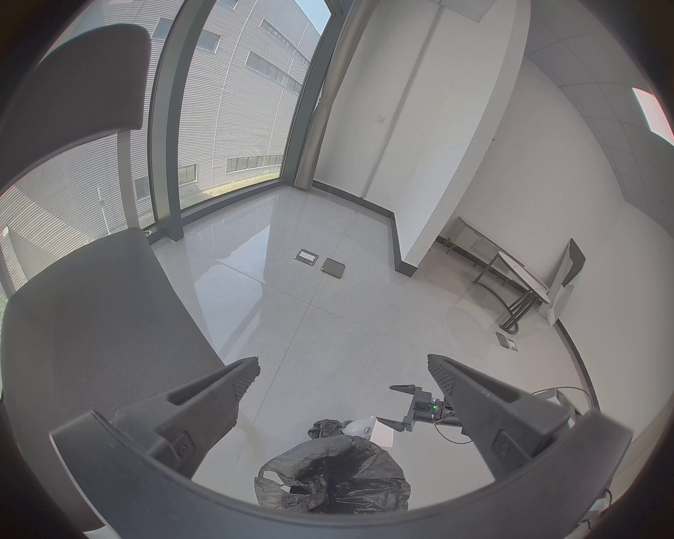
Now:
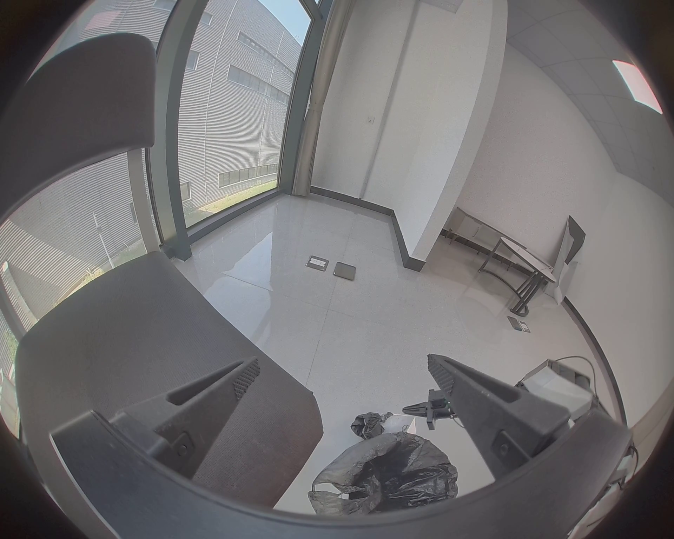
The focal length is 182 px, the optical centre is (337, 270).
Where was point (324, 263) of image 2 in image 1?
[314, 258]
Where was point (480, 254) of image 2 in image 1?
[477, 267]
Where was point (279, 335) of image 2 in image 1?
[256, 324]
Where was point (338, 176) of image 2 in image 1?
[342, 173]
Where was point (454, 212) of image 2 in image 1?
[454, 220]
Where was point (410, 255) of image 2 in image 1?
[402, 259]
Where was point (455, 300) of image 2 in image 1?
[444, 309]
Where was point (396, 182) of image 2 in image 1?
[400, 185]
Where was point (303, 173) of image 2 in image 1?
[307, 166]
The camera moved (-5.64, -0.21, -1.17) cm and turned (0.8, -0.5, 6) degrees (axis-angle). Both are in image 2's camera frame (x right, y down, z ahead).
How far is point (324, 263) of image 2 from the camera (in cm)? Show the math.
In image 1: (314, 258)
Lens distortion: small
With the camera's turn undone = (314, 258) rotated by (-0.8, 0.5, -6) degrees = (315, 263)
Parallax in x = 315 − 324 = -9 px, too small to triangulate
Depth by eye ≈ 107.2 cm
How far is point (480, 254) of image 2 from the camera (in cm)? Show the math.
In image 1: (477, 267)
Lens distortion: too large to triangulate
Depth by eye ≈ 213.2 cm
